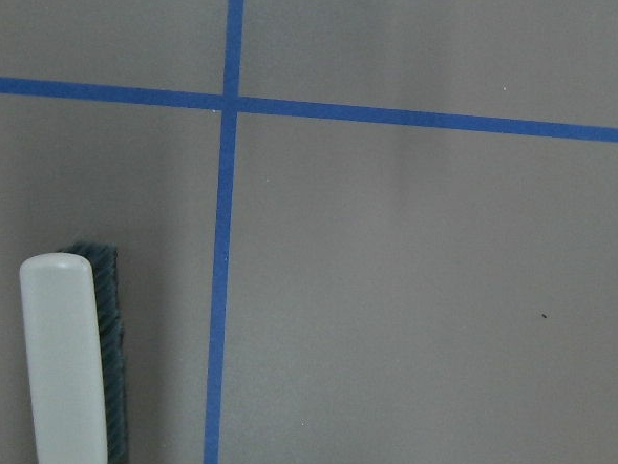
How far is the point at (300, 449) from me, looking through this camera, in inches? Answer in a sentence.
In camera coordinates, the point at (300, 449) has a depth of 13.4 in.
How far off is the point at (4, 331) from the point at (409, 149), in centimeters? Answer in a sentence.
The estimated distance from the point at (4, 331) to the point at (409, 149) is 29.4 cm.
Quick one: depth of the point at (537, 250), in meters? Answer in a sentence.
The z-distance from the camera to the point at (537, 250) is 0.347 m.
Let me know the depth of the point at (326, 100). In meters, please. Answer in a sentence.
The point at (326, 100) is at a depth of 0.326 m.
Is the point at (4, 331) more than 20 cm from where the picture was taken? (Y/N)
Y.
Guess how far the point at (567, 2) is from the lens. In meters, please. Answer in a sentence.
The point at (567, 2) has a depth from the camera of 0.335 m.
